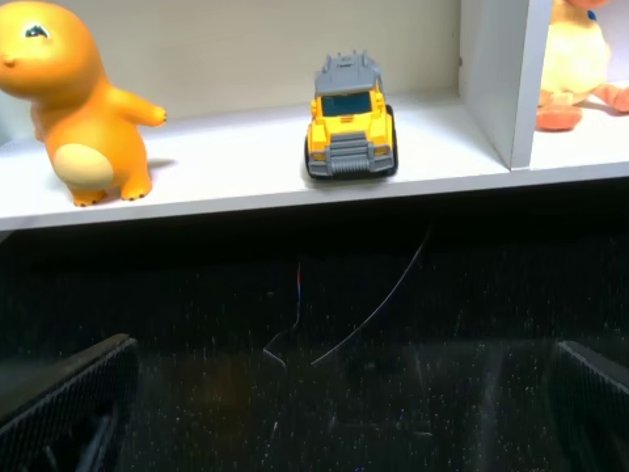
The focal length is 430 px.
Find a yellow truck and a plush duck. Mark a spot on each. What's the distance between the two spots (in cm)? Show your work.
Yellow truck: at (350, 118), depth ~ 27.0 cm
Plush duck: at (575, 53), depth ~ 30.8 cm
Difference in the image plane ~ 17.8 cm
Depth difference = 30.8 - 27.0 = 3.8 cm
Total distance = sqrt(difference in the image plane**2 + depth difference**2) = sqrt(17.8**2 + 3.8**2) = 18.2 cm
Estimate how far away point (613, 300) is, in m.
0.301
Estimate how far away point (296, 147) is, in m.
0.363
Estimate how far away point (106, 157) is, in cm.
30.1
